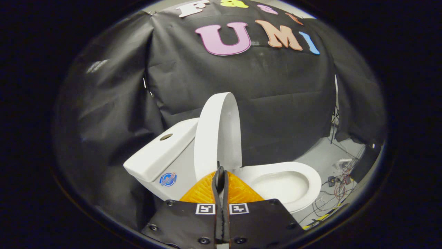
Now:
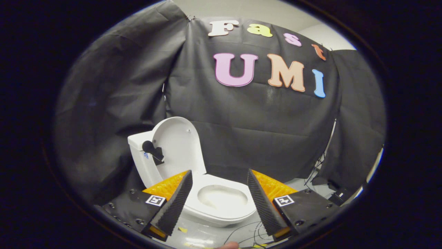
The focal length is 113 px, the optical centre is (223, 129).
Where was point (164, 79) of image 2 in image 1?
[141, 72]
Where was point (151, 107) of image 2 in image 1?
[138, 111]
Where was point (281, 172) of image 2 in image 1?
[310, 135]
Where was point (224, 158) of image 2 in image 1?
[251, 139]
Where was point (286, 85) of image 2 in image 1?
[286, 46]
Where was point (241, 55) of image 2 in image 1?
[227, 24]
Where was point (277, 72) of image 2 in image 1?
[272, 34]
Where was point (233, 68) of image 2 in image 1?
[224, 37]
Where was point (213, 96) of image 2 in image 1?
[212, 71]
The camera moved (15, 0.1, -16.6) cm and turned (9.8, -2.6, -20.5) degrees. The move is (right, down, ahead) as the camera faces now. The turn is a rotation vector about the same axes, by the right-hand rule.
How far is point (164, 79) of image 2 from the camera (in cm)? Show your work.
In image 1: (141, 72)
Lens distortion: too large to triangulate
Depth by eye ≈ 67.8 cm
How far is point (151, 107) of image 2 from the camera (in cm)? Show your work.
In image 1: (138, 111)
Lens distortion: too large to triangulate
Depth by eye ≈ 63.8 cm
